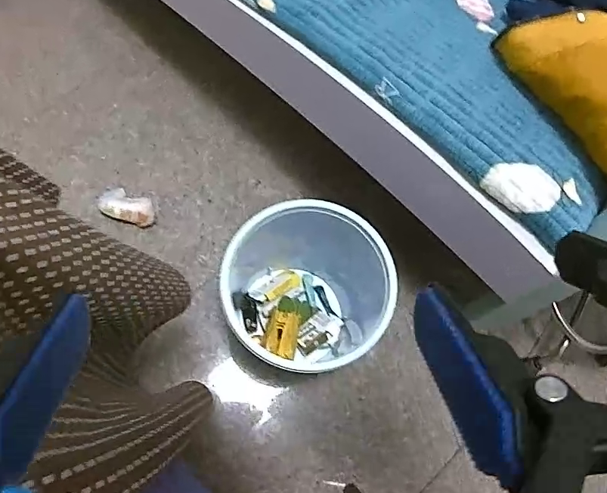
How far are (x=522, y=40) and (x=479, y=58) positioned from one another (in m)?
0.081

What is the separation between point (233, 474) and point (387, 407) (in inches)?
11.95

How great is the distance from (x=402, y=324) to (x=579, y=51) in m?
0.591

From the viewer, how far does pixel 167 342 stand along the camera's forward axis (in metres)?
0.826

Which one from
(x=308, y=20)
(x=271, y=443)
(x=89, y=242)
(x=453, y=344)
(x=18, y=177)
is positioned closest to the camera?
(x=453, y=344)

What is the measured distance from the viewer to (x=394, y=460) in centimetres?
80.4

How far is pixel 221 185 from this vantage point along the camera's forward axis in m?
0.946

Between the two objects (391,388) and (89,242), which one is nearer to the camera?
(89,242)

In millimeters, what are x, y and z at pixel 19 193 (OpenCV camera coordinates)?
(-170, -27, 241)

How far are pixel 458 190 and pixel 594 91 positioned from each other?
0.217 metres

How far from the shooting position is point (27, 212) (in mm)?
238

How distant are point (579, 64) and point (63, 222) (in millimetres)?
575

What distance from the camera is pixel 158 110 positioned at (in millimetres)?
989

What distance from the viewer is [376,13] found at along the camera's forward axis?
602 millimetres

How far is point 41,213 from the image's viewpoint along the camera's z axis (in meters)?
0.255

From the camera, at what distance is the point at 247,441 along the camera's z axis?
78.5 centimetres

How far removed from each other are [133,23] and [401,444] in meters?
1.182

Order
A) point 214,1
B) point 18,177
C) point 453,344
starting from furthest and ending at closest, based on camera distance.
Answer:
point 214,1 > point 18,177 > point 453,344

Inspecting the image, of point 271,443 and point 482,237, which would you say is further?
point 271,443

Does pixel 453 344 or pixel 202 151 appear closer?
pixel 453 344

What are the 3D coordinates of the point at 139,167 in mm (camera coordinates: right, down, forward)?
(-347, -163, 934)

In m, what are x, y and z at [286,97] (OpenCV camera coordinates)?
(-0.026, -0.236, 0.712)

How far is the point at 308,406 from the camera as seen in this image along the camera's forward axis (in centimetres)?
82.1
